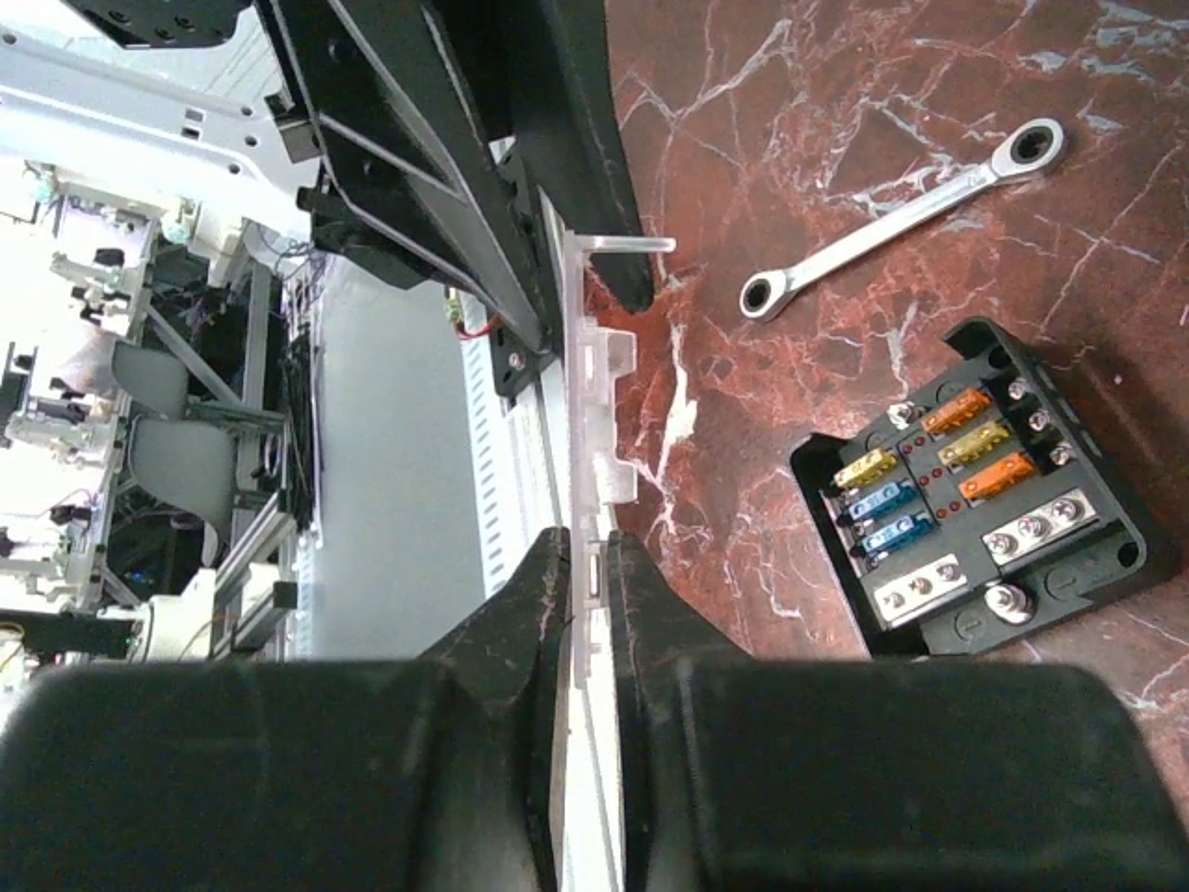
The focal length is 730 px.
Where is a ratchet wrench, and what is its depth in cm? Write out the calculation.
Position in the image: (1033, 147)
Opposite edges: (741, 311), (1061, 132)
Apparent span = √((1061 − 741)² + (311 − 132)²) = 367 px
Real span ≈ 13.7 cm
Distance = focal length × real span ÷ apparent span = 730 × 13.7 ÷ 367 = 27.3 cm
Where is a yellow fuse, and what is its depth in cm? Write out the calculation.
Position in the image: (877, 463)
Opposite edges: (839, 486), (892, 453)
Apparent span = √((892 − 839)² + (486 − 453)²) = 62 px
Real span ≈ 2.1 cm
Distance = focal length × real span ÷ apparent span = 730 × 2.1 ÷ 62 = 24.7 cm
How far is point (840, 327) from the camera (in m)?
0.301
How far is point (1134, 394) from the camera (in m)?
0.214
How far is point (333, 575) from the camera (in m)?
0.712
